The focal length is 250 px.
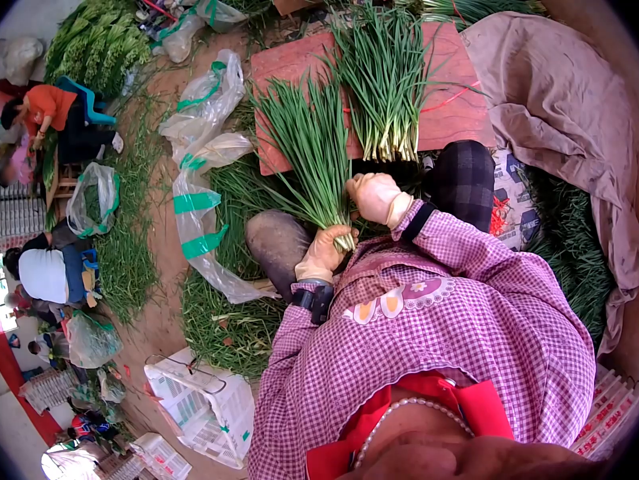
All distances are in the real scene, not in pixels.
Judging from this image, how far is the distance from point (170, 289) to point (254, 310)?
0.74m

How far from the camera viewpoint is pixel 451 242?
343mm

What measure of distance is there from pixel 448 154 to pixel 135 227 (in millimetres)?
1631

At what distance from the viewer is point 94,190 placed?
3.923ft

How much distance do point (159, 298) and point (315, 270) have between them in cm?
127.5

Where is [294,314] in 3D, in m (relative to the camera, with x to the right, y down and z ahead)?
(-0.047, 0.139, 0.446)

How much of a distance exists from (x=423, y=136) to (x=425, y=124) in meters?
0.03

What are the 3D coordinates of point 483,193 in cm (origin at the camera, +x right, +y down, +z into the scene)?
(29.0, -8.0, 35.7)

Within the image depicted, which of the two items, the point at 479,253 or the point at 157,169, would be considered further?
the point at 157,169

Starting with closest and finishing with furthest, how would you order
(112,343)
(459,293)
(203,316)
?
(459,293) < (203,316) < (112,343)

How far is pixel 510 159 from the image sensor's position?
2.350ft

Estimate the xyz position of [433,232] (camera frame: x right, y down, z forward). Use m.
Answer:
(0.183, -0.012, 0.365)

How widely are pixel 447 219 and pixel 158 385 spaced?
1.50 m

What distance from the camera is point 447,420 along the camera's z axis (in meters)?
0.14

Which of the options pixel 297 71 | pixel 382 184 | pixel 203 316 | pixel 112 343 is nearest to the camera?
pixel 382 184

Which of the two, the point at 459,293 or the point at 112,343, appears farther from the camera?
the point at 112,343

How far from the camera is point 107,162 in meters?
1.20

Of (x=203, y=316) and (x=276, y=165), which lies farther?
(x=203, y=316)

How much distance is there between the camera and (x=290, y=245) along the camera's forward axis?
50.5 centimetres

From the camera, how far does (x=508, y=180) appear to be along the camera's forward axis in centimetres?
72.7

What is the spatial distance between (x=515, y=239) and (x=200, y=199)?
1159 mm

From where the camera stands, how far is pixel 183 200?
0.64m

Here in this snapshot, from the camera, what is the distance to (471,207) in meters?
0.37
